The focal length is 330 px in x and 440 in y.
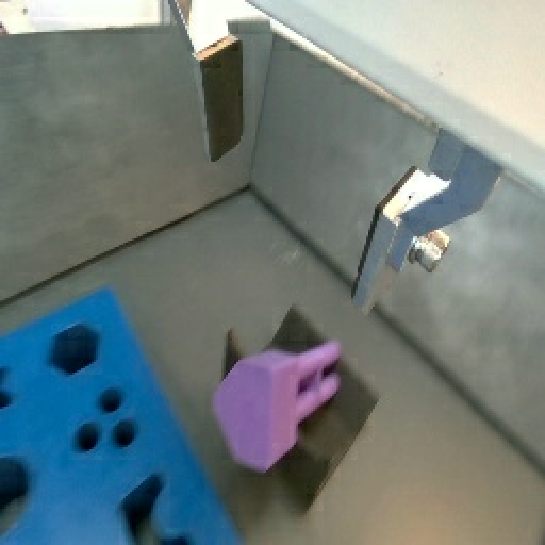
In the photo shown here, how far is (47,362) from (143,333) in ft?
0.343

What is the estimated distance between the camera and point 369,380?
39.1 centimetres

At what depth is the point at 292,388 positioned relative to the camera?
24.6 cm

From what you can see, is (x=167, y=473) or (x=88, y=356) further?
(x=88, y=356)

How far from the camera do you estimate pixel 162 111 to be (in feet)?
1.555

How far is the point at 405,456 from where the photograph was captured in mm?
342

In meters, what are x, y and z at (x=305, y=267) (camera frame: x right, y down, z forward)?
(0.057, -0.008, 0.485)

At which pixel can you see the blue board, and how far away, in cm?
[86,437], 26.2 cm

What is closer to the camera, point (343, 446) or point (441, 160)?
point (441, 160)

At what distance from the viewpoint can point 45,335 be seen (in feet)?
0.971

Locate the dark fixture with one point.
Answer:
(335, 448)

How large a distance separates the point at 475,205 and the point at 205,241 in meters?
0.417

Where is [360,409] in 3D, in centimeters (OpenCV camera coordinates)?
(9.6, 10.3, 33.8)

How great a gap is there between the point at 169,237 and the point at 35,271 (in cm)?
16.3

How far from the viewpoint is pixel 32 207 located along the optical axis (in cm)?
37.7

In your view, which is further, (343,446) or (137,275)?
(137,275)

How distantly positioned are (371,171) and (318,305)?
17.3 centimetres

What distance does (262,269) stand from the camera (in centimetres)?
46.8

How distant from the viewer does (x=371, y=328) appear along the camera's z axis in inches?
17.22
